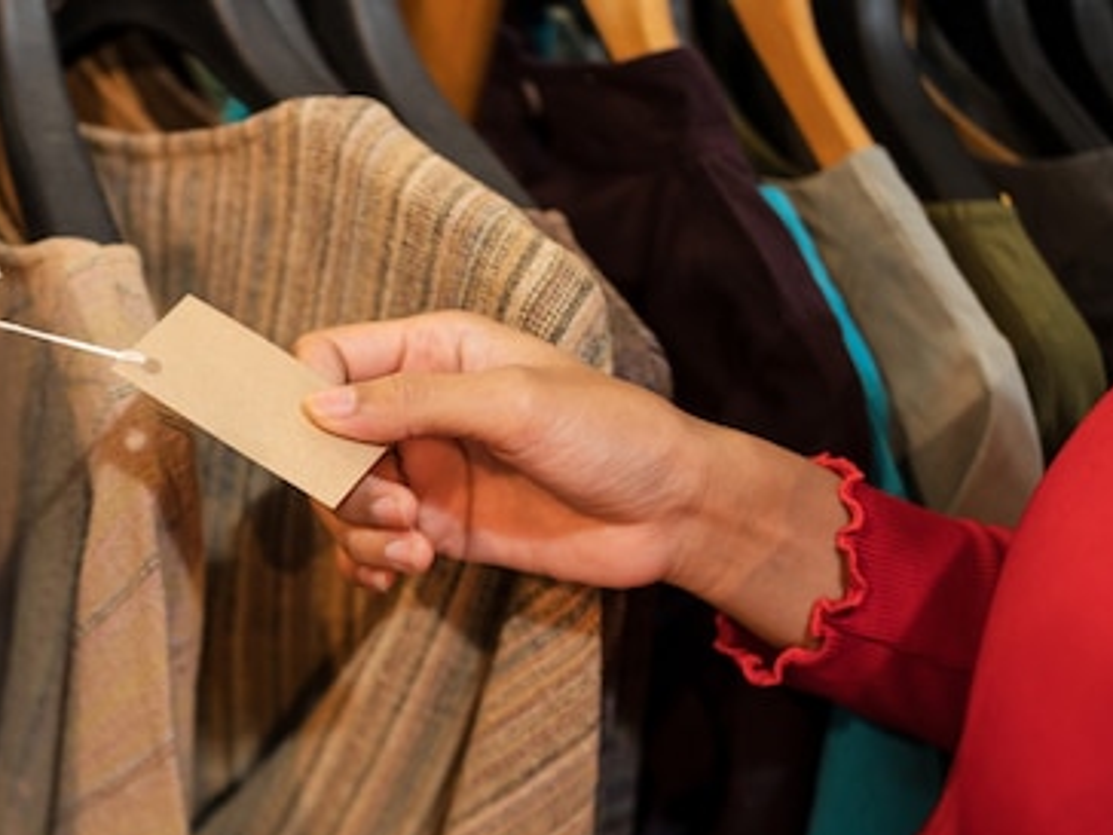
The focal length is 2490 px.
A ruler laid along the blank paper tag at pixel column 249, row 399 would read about 93 millimetres.
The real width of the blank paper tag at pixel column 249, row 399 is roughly 40 millimetres.
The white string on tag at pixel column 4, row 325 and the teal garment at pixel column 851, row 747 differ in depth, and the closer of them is the white string on tag.
